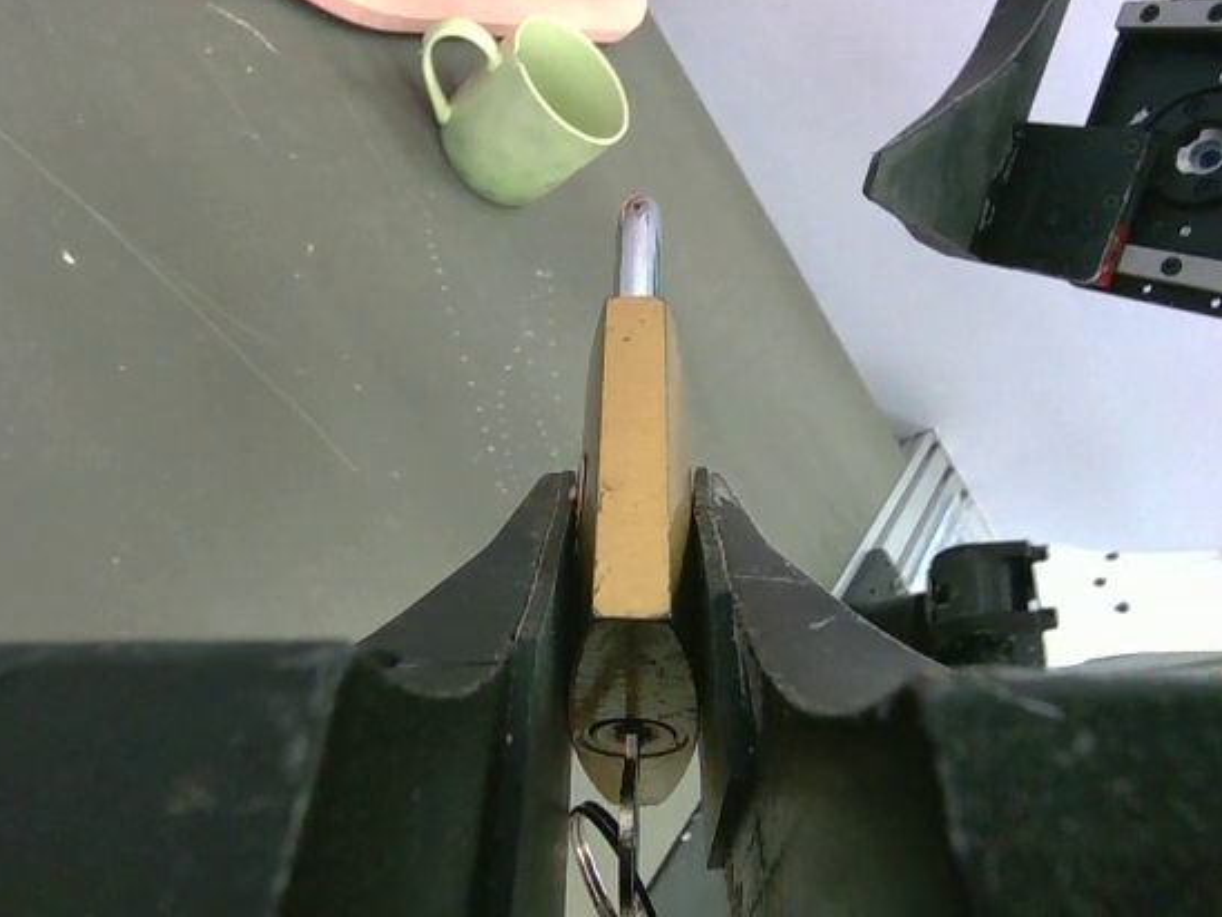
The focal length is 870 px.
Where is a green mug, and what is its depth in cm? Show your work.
Position in the image: (534, 117)
Edge pixels: (470, 23), (572, 175)
Span in the image = √((572 − 470)² + (175 − 23)²) = 183 px
True span ≈ 10.4 cm
Depth = focal length × true span / span in the image = 870 × 10.4 / 183 = 49.4 cm
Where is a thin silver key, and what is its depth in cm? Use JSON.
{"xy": [627, 782], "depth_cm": 11.7}
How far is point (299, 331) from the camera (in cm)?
43.0
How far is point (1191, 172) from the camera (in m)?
0.271
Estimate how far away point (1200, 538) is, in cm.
82.6
